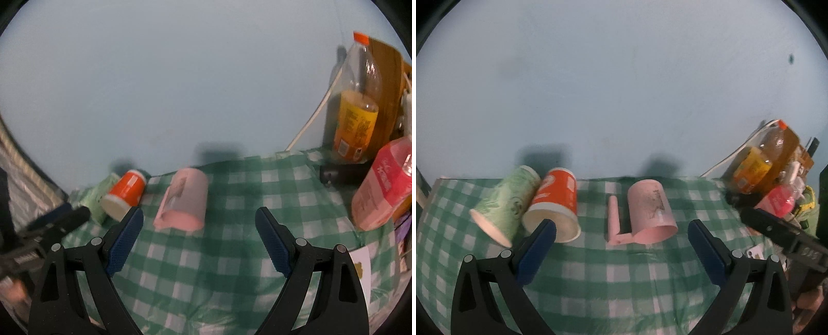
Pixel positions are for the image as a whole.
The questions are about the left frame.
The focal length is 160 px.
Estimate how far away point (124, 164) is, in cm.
39.5
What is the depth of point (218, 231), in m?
0.26
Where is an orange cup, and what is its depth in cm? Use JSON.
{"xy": [125, 192], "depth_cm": 30.7}
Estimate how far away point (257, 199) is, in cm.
27.6
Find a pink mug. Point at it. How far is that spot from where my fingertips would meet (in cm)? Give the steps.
Where the fingertips would meet: at (201, 211), depth ≈ 12.9 cm
Pink mug: at (185, 203), depth ≈ 23.7 cm
Ahead = object depth - fingertip depth = 23.7 - 12.9 = 10.8 cm
Right of the fingertips ≈ -2.3 cm
Down from the fingertips ≈ 1.9 cm
Straight-line distance = √(ahead² + right² + down²) = √(10.8² + (-2.3)² + 1.9²) = 11.2 cm
